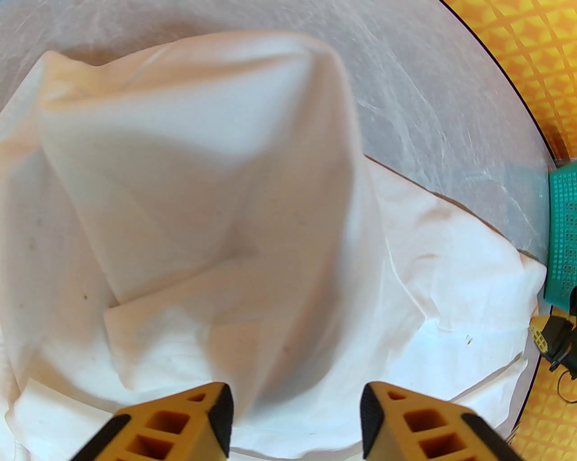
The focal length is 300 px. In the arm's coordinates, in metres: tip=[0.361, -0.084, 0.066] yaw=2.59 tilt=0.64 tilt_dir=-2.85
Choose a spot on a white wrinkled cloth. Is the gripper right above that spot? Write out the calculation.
White wrinkled cloth: at (191, 186)
Spot straight below the gripper: (224, 333)
Offset right in the image ≈ -0.015 m
Offset up in the image ≈ 0.070 m
Image right, in the arm's axes = (cos(yaw), sin(yaw)) = (cos(2.59), sin(2.59)) = (-0.852, 0.524)
Image up, in the arm's axes = (-sin(yaw), cos(yaw)) = (-0.524, -0.852)
Move = offset right × image right + offset up × image up = -0.015 × (-0.852, 0.524) + 0.070 × (-0.524, -0.852) = (-0.024, -0.068) m
Goal = tip + move = (0.361, -0.084) + (-0.024, -0.068) = (0.337, -0.152) m
Length of the move = √((-0.024)² + (-0.068)²) = 0.072 m
Lined up (within 0.02 m)? 0.072 ≥ 0.02, so no
